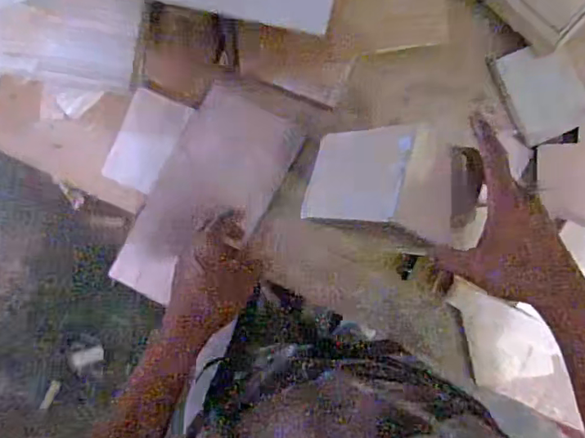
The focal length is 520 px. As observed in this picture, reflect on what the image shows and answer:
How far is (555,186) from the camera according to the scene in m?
0.587

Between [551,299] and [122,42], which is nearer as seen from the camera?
[551,299]

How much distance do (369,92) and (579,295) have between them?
0.328m

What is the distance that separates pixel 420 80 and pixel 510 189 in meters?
0.223

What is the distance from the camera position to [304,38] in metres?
0.598

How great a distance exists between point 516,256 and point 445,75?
10.40 inches

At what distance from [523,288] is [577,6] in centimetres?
33.5

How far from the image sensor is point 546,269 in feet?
1.376

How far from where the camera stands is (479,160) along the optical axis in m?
0.454

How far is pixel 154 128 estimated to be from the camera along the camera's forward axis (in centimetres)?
60.9

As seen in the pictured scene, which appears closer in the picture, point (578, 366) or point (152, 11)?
point (578, 366)

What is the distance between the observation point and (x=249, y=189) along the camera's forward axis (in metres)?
0.629

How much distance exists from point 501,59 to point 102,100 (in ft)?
1.509

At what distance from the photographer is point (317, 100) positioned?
0.615 meters

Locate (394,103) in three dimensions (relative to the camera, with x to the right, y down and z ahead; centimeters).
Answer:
(12.2, -13.8, 62.0)

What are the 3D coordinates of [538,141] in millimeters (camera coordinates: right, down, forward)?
(279, -88, 588)

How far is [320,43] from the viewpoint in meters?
0.601

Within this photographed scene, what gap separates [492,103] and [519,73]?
0.137 ft

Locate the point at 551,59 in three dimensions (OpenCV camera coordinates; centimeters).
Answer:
(28.8, -17.8, 57.5)

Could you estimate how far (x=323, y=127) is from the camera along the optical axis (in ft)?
2.038
